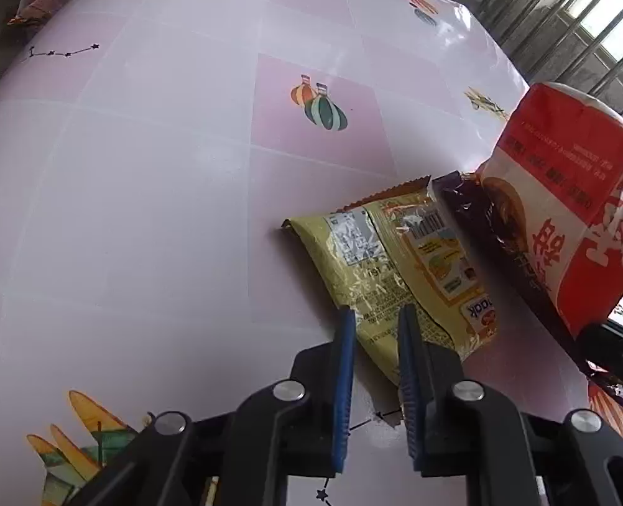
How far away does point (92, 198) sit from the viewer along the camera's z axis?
143 mm

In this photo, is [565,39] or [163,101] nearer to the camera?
[163,101]

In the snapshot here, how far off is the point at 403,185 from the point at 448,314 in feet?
0.259

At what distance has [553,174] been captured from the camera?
0.527 ft

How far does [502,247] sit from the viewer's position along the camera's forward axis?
20.6 centimetres

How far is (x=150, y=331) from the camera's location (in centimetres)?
12.9

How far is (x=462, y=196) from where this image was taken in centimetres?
22.0

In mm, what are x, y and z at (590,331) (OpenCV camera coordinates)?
(137, 42, 151)

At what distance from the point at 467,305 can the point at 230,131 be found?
0.151m

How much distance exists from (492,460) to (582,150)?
0.161 meters

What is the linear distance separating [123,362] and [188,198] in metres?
0.077

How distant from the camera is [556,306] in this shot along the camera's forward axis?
159mm

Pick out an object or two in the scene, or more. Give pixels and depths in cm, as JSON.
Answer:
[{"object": "bag", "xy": [576, 207], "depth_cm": 14.6}, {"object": "flat yellow snack packet", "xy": [395, 257], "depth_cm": 18.0}, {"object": "pink-and-white patterned table", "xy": [153, 181], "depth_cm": 16.0}]

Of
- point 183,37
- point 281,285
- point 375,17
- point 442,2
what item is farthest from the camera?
point 442,2

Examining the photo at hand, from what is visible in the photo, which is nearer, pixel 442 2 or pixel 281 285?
pixel 281 285

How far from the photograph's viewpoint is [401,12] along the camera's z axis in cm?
41.1

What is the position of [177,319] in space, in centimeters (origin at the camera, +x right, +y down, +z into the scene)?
(-5.1, 2.5, 13.6)

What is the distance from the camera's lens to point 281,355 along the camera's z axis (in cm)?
14.6
